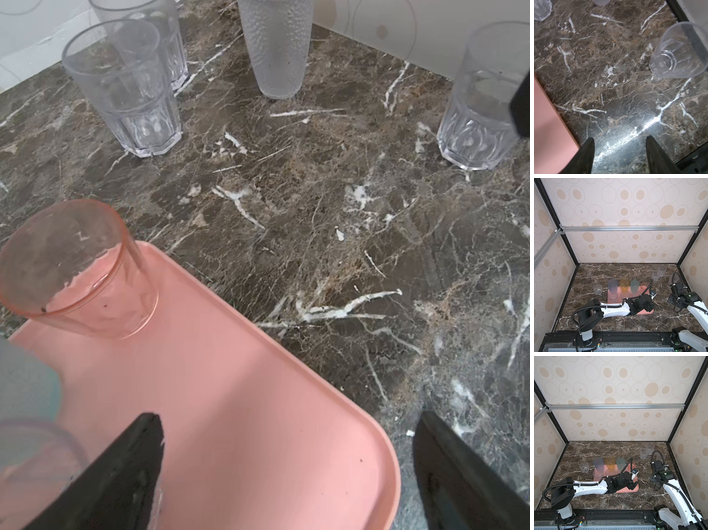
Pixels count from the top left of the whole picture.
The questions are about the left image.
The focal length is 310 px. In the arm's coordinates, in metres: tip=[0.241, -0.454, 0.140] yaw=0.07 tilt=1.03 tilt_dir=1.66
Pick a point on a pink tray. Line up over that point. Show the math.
Pink tray: at (254, 386)
Going straight down, the gripper lands at: (289, 452)
Error right in the picture ≈ -0.023 m
Error up in the picture ≈ 0.037 m
Picture right, in the arm's axes = (cos(yaw), sin(yaw)) = (cos(0.07), sin(0.07)) = (0.998, 0.070)
Picture up, in the arm's axes = (-sin(yaw), cos(yaw)) = (-0.070, 0.998)
Move = error right * picture right + error up * picture up = -0.023 * (0.998, 0.070) + 0.037 * (-0.070, 0.998) = (-0.026, 0.035) m
New position = tip + move = (0.241, -0.454) + (-0.026, 0.035) = (0.215, -0.419) m
Length of the move = sqrt((-0.026)^2 + 0.035^2) = 0.044 m
Lined up to begin with (within 0.02 m)? 0.044 >= 0.02, so no
